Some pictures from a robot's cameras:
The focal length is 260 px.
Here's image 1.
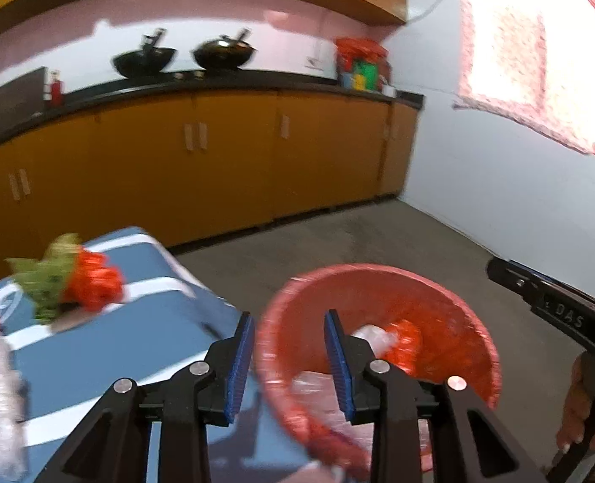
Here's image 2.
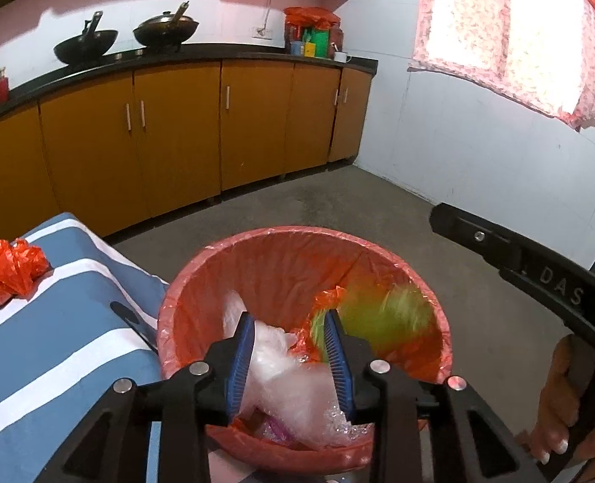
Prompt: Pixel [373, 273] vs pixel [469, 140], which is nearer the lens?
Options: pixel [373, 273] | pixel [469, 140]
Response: pixel [373, 273]

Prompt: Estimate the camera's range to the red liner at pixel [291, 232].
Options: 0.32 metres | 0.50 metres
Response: 0.32 metres

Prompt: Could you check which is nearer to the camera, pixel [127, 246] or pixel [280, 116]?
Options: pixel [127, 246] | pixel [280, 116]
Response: pixel [127, 246]

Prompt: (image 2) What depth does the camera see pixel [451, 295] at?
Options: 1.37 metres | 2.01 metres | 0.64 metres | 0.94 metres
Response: 0.94 metres

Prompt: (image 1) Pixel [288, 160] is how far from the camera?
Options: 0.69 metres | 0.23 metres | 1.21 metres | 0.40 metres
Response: 1.21 metres

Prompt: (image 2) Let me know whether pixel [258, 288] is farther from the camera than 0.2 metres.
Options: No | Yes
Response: Yes

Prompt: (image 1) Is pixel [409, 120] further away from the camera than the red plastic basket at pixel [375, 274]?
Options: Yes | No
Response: Yes

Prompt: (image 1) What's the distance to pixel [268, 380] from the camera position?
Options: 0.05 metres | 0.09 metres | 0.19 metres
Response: 0.19 metres

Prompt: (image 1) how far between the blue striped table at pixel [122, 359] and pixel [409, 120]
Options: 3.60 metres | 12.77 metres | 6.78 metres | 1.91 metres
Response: 1.91 metres

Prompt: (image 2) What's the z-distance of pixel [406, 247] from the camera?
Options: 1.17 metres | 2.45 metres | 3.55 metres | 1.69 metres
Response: 1.17 metres

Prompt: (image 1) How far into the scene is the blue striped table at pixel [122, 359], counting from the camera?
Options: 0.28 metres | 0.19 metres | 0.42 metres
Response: 0.19 metres

